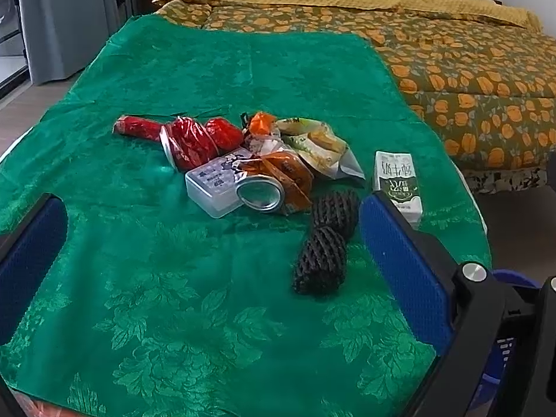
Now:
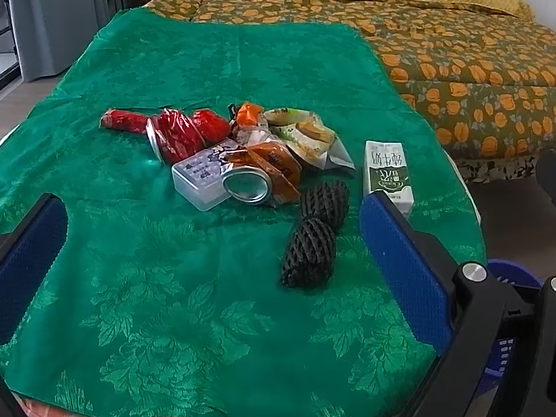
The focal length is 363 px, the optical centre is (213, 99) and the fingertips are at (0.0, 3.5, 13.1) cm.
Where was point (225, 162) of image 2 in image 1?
[239, 171]
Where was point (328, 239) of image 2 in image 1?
[340, 247]
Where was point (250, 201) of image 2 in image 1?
[262, 209]
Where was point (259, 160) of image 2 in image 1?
[272, 169]
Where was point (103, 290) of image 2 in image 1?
[117, 294]
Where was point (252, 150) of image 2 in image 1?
[266, 159]
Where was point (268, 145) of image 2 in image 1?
[281, 154]
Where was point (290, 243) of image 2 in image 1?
[302, 251]
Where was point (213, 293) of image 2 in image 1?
[226, 299]
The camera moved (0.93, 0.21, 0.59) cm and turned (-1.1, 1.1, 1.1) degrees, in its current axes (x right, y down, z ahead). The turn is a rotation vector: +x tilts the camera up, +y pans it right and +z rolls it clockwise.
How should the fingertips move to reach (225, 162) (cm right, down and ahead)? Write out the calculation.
Match in image 1: (239, 171)
Lens distortion: small
Corrected for the turn = (239, 171) rotated by (1.1, -1.1, -1.1) degrees = (233, 163)
Shift in x = 233 - 225 = 8 px, too small to triangulate
Depth ≈ 37.0 cm
Right of the camera = (x - centre x) × depth / focal length = (225 - 213) × 37.0 / 363 = 1.2 cm
Down from the camera = (y - centre y) × depth / focal length = (162 - 99) × 37.0 / 363 = 6.4 cm
Offset = (right, down, depth) - fingertips = (1.2, 6.4, 37.0) - (0.0, 3.5, 13.1) = (1.2, 2.9, 23.9) cm
Between the fingers? no
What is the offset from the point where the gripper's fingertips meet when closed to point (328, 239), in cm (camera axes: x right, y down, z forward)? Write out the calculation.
Match in image 1: (340, 247)
Lens distortion: too large to triangulate
Depth ≈ 29.5 cm
Right of the camera ≈ 10.3 cm
Down from the camera ≈ 12.5 cm
Offset = (right, down, depth) - fingertips = (10.3, 12.5, 29.5) - (0.0, 3.5, 13.1) = (10.3, 9.0, 16.4) cm
Between the fingers? no
